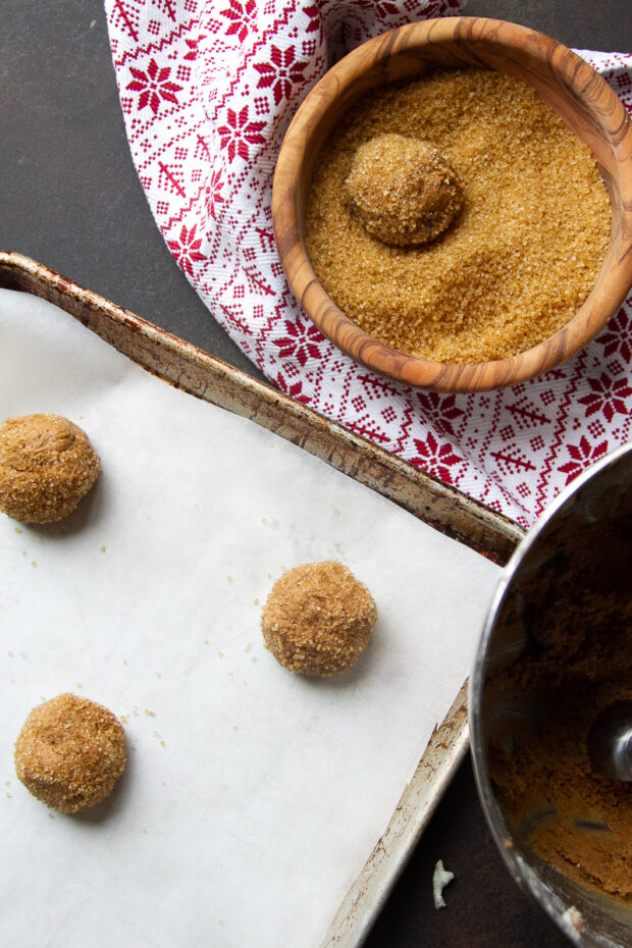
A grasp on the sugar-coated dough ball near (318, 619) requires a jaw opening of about 1.5 in.
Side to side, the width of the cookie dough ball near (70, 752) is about 1.5 in.
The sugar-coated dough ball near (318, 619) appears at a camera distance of 15.3 in.
